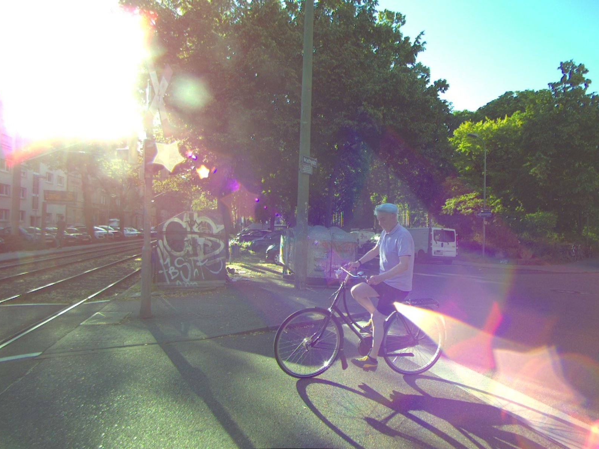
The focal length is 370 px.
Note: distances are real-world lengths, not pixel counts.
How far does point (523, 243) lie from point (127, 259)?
22034 mm

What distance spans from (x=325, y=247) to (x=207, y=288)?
10.4 feet

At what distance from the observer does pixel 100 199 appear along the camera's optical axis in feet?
233

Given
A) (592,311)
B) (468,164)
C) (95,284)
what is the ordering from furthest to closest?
(468,164)
(95,284)
(592,311)

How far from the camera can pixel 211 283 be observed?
895 centimetres

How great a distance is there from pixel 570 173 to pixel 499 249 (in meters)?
13.8

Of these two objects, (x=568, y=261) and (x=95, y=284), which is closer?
(x=95, y=284)

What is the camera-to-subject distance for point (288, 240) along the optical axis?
11677mm

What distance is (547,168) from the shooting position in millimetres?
27354

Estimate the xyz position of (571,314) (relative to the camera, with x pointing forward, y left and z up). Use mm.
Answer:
(7056, -5198, -1651)

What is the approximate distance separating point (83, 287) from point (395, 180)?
25639mm

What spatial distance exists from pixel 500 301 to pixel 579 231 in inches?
1047

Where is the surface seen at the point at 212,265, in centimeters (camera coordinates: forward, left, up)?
(897, 212, -95)

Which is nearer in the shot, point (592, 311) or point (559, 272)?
point (592, 311)

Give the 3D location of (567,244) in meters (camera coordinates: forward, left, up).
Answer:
(24.53, -17.80, -1.25)

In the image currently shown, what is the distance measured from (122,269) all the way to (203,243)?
6.91 m

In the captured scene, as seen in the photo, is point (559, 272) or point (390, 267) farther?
point (559, 272)

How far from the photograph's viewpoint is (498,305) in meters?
7.90

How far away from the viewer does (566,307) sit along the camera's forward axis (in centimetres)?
760

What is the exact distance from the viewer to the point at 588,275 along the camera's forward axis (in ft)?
47.1

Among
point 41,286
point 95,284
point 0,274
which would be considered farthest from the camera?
point 0,274

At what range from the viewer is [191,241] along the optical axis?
29.0 ft

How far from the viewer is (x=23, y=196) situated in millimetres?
46544
